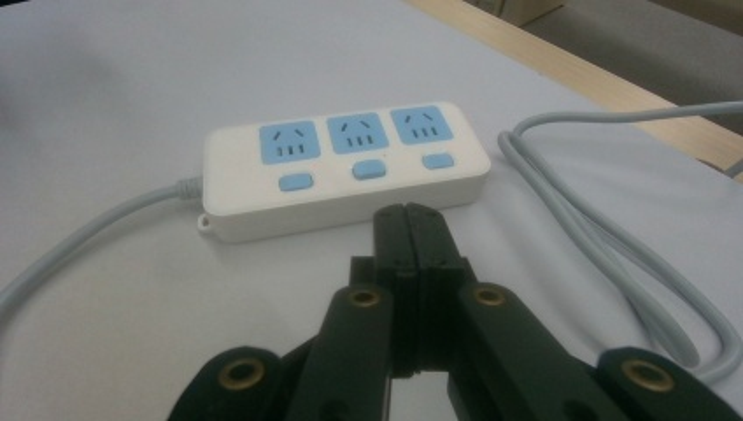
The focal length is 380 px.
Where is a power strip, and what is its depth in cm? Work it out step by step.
Location: (302, 174)
Edge pixels: (204, 189), (483, 149)
Size in the image = √((483 - 204)² + (189 - 149)²) = 282 px
Actual size ≈ 16.5 cm
Distance = focal length · actual size / size in the image = 380 · 16.5 / 282 = 22.2 cm
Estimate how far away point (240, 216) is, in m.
0.200
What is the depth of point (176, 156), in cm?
26.0
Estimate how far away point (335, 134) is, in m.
0.236
